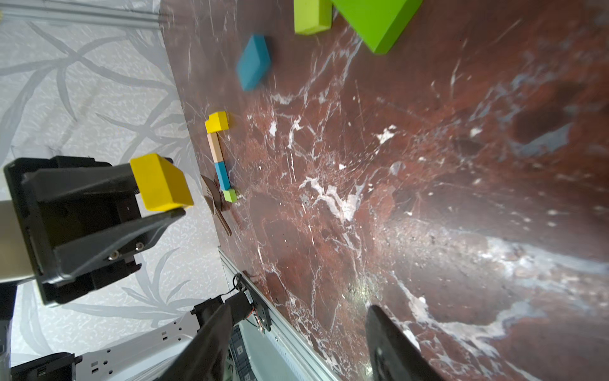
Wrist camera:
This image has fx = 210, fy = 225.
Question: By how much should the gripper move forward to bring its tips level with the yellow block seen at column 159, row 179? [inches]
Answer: Roughly 2.1 in.

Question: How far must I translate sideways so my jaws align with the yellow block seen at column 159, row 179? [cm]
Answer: It comes to 8.3 cm left.

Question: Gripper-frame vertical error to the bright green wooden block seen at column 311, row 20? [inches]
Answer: Move the gripper 4.9 in up.

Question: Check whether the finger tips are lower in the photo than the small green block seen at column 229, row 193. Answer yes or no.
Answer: Yes.

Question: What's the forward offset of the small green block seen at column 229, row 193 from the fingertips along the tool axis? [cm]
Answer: Something like 35.2 cm.

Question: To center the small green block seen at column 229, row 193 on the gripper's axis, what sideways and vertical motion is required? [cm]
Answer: Go 15.2 cm left and 12.5 cm down.

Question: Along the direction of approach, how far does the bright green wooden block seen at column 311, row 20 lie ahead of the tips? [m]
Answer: About 0.135 m along the axis.

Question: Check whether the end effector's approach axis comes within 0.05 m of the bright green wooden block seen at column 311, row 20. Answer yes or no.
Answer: No

